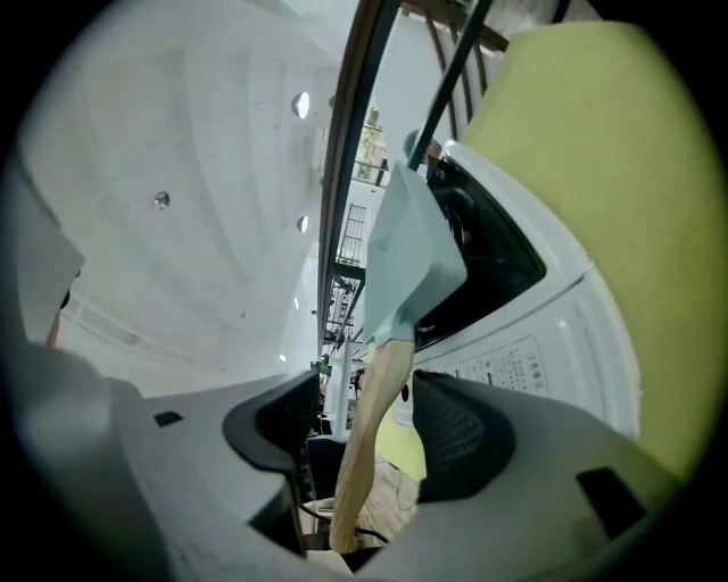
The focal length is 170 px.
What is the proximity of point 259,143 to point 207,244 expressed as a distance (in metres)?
2.881

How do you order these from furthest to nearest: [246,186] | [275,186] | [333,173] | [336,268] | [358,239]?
[358,239], [275,186], [246,186], [336,268], [333,173]

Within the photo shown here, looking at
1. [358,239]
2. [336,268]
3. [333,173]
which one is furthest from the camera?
[358,239]

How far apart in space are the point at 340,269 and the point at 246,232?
461.6 cm

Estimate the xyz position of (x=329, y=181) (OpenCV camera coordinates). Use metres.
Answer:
(-0.101, -0.310, 0.441)

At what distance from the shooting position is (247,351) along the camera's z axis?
13.752 feet

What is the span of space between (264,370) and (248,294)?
2331mm

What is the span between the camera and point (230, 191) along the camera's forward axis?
2.969 meters

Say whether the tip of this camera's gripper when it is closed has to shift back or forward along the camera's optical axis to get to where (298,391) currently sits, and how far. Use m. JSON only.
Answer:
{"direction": "back", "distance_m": 0.040}

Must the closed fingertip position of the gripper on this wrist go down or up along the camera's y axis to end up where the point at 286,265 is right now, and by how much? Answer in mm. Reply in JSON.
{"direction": "up", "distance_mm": 867}

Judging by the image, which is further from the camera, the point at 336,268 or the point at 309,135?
the point at 309,135

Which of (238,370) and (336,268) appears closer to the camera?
(336,268)

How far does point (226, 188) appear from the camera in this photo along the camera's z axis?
2830 mm

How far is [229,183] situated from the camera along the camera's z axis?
2.852 metres

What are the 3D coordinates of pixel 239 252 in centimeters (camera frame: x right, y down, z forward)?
(-331.7, -95.5, 391.4)

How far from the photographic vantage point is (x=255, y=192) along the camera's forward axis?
12.524 feet

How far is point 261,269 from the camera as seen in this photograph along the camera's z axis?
15.754 ft

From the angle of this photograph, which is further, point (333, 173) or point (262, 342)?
point (262, 342)

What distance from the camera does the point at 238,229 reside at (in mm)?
3632

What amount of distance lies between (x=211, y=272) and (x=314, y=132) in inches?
233.68

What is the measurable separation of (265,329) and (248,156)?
4766 millimetres

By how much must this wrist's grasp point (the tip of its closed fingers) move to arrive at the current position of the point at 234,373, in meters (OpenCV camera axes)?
(-3.586, 2.296, 3.694)

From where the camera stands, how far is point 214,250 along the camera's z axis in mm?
3021

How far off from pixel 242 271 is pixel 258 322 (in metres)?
1.573

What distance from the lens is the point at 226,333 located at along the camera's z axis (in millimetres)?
3820

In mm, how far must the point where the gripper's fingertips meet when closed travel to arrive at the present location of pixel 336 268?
765

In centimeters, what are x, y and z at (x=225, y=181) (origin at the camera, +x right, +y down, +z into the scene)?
(-299.1, -232.4, 272.7)
